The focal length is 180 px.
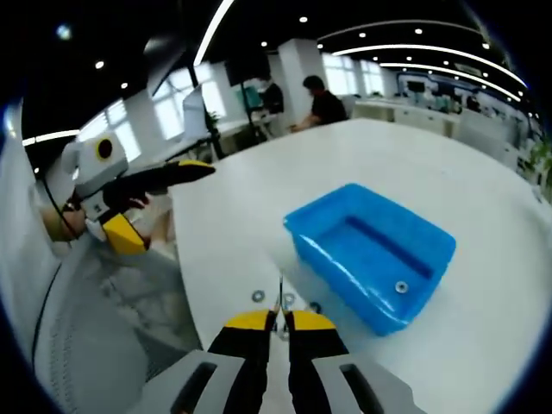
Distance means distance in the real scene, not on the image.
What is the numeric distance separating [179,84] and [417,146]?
12.666ft

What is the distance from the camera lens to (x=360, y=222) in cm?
24.3

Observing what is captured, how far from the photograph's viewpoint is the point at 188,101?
683 mm

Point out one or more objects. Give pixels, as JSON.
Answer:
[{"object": "tweezers", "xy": [281, 297]}]

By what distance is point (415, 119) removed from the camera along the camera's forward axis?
1629 mm

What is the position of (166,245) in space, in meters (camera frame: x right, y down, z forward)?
(-0.448, 0.102, 0.625)

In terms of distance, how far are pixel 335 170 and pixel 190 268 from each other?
363mm

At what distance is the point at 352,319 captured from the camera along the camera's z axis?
0.149m

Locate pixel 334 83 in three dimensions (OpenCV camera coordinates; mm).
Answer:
(1377, -3379, 3434)

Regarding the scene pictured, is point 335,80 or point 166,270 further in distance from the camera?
point 335,80

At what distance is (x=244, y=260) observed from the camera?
24.1 cm

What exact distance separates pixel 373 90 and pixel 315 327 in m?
6.074

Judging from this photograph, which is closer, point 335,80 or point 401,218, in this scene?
point 401,218

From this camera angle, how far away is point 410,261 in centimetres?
17.3

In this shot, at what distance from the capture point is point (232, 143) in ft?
7.593

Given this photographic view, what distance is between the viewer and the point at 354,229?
0.240 m

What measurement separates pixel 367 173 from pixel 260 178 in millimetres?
256

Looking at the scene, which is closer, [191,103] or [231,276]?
[231,276]
